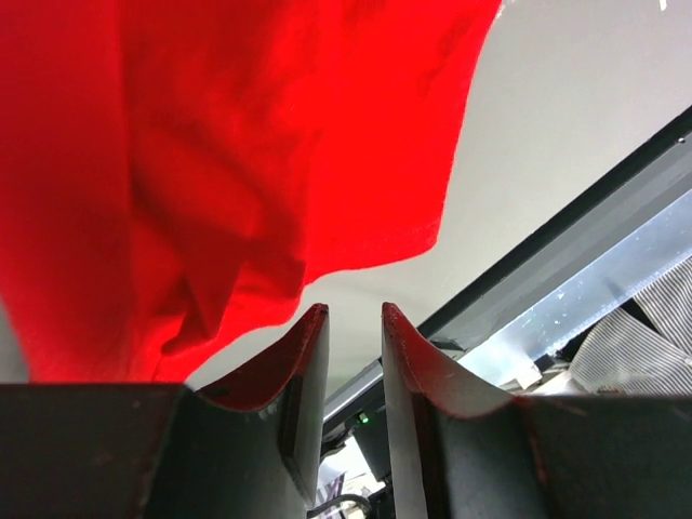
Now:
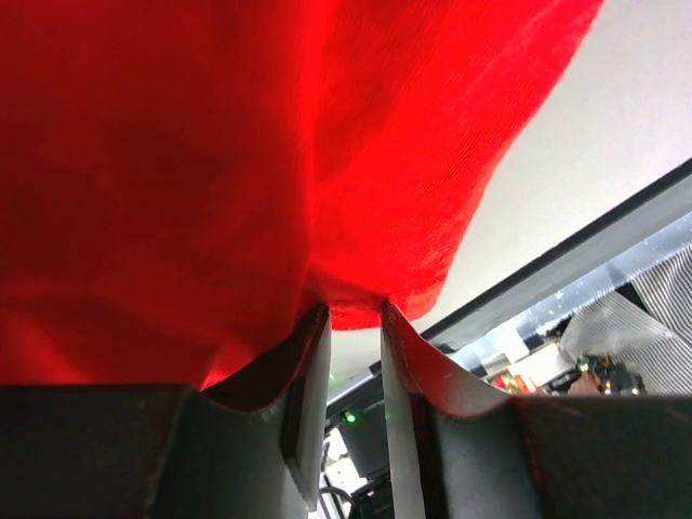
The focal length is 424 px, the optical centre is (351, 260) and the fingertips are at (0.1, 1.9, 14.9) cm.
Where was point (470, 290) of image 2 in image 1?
[468, 271]
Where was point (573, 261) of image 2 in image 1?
[569, 246]
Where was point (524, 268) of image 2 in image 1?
[520, 247]
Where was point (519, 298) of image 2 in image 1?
[520, 290]
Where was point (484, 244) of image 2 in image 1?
[478, 201]
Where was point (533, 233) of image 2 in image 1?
[523, 196]
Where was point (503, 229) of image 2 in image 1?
[493, 184]
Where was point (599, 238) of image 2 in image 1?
[589, 220]
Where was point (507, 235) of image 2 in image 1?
[499, 193]
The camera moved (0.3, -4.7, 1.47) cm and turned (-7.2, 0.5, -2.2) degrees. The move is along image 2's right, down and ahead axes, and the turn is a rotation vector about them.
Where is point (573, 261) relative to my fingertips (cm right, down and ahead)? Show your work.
In image 1: (569, 246)
Lens distortion: small
With the camera's turn undone = (569, 246) rotated by (7.2, -0.5, 2.2) degrees = (568, 201)
Shift in y = 201 - 261 = -60 px
Pixels from centre = 201 - 260 = -59 px
Depth = (focal length * move down - pixels from centre * move ahead) / shift = (424 * (-4.7) - (-59) * 1.47) / (-60) = (-1992.8 - (-86.73)) / (-60) = -1906.07 / (-60) = 31.8 cm
Right of the camera ≈ 16.9 cm
Down from the camera ≈ 0.1 cm
From the fingertips = (right, down, depth) - fingertips = (16.9, 0.1, 31.8) - (0.1, 1.9, 14.9) = (16.8, -1.8, 16.9) cm
Between the fingers? no
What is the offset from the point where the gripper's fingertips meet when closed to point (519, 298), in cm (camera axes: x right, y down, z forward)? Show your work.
In image 1: (520, 290)
Lens distortion: small
With the camera's turn undone = (520, 290) rotated by (7.2, -0.5, 2.2) degrees = (515, 243)
Shift in y = 243 - 298 = -55 px
Pixels from centre = 243 - 260 = -17 px
Depth = (focal length * move down - pixels from centre * move ahead) / shift = (424 * (-4.7) - (-17) * 1.47) / (-55) = (-1992.8 - (-24.99)) / (-55) = -1967.81 / (-55) = 35.8 cm
Right of the camera = (x - centre x) * depth / focal length = (519 - 351) * 35.8 / 424 = 14.2 cm
Down from the camera = (y - centre y) * depth / focal length = (298 - 260) * 35.8 / 424 = 3.2 cm
From the fingertips = (right, down, depth) - fingertips = (14.2, 3.2, 35.8) - (0.1, 1.9, 14.9) = (14.1, 1.3, 20.9) cm
Between the fingers? no
